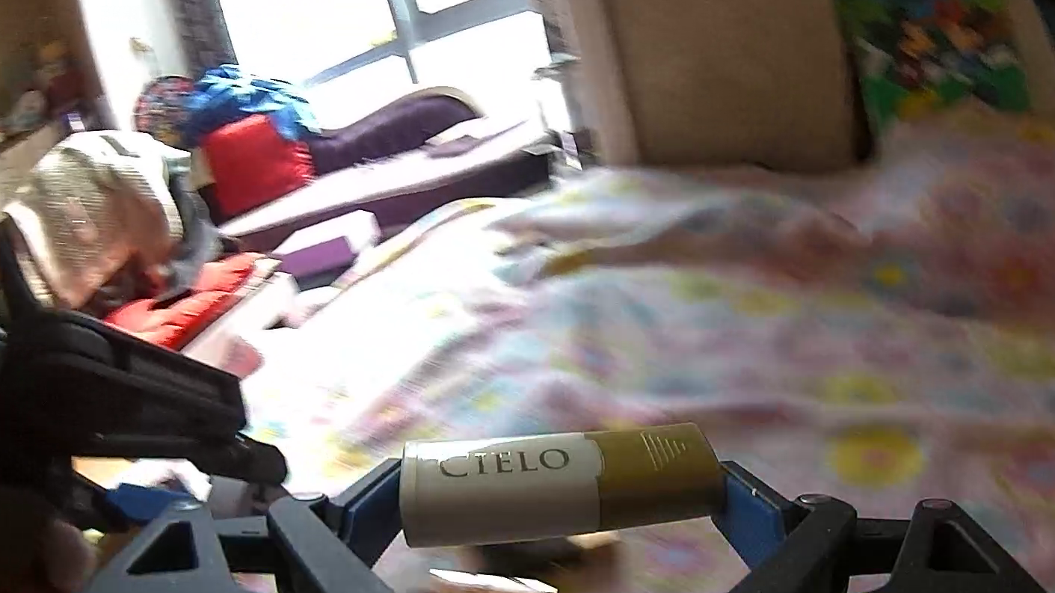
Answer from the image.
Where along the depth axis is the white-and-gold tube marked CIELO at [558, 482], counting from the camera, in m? ~0.119 m.
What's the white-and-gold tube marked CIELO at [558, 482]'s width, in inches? ~0.9 in.
